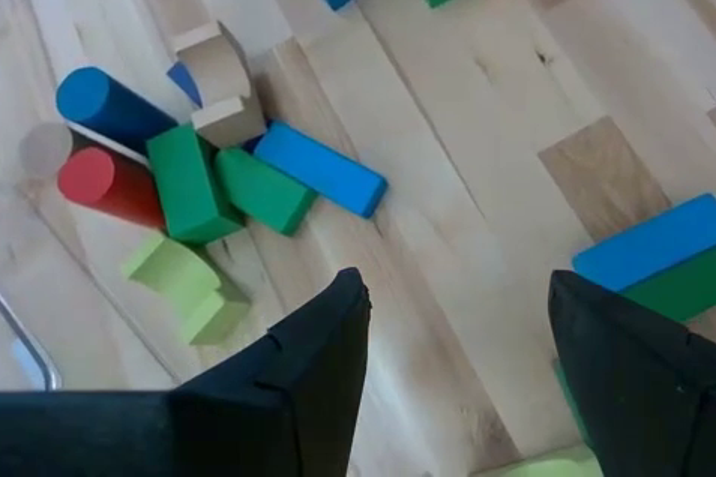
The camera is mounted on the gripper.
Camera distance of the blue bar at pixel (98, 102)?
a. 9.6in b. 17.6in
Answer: a
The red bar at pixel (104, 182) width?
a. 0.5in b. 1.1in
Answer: b
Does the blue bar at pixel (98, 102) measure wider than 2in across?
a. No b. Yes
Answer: a
